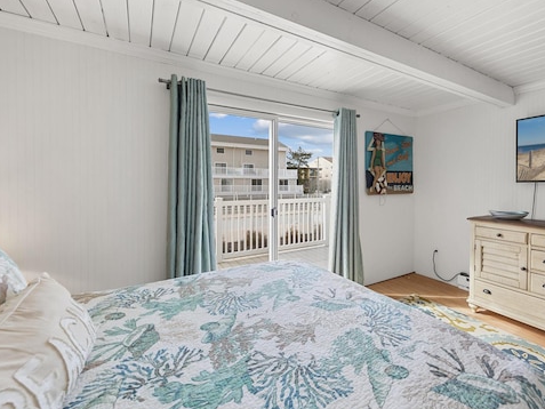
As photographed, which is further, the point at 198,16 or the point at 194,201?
the point at 194,201

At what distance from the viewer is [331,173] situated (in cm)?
343

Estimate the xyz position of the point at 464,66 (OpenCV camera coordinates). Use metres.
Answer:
(1.79, -1.28, 2.34)

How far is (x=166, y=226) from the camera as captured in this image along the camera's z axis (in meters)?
2.54

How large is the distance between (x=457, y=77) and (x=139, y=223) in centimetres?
303

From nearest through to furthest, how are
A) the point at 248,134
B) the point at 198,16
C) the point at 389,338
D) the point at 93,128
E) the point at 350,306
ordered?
1. the point at 389,338
2. the point at 350,306
3. the point at 198,16
4. the point at 93,128
5. the point at 248,134

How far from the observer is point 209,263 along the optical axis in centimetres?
256

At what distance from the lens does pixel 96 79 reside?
2.24 metres

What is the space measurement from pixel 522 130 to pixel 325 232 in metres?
2.78

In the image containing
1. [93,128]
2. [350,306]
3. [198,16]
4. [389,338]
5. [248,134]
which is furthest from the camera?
[248,134]

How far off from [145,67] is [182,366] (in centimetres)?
229

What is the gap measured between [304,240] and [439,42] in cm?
329

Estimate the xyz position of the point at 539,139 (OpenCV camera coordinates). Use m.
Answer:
(2.73, -0.66, 2.54)

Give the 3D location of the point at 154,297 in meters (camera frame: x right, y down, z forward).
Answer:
(-0.60, 0.48, 1.57)

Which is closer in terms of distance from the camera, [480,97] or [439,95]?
[480,97]

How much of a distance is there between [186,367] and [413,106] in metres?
3.97

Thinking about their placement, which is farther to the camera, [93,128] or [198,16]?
[93,128]

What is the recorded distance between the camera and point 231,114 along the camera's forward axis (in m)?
2.85

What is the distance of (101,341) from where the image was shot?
46.1 inches

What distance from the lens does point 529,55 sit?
2062 millimetres

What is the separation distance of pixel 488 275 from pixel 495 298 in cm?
22

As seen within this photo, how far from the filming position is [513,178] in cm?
283

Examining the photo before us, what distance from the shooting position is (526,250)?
93.5 inches
